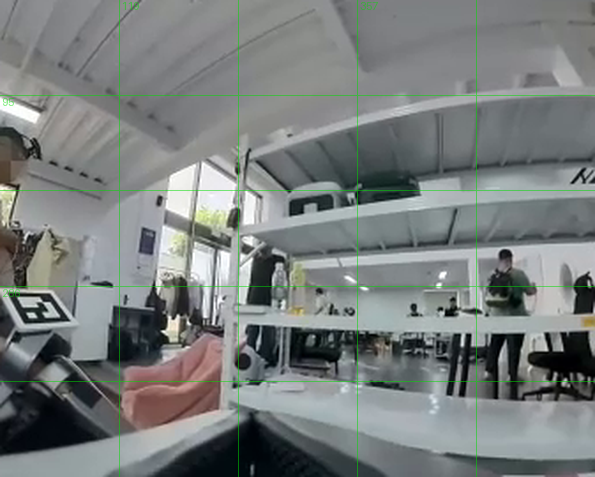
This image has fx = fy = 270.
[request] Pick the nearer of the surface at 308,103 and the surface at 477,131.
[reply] surface at 477,131
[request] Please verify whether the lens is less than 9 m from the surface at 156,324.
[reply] yes
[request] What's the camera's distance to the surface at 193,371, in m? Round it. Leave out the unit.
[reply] 1.8
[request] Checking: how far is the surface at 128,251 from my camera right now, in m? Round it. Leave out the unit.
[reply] 4.1
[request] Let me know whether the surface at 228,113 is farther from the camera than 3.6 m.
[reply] no
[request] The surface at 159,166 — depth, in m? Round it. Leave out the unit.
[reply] 2.9
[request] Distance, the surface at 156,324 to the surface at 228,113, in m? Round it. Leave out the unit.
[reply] 3.7
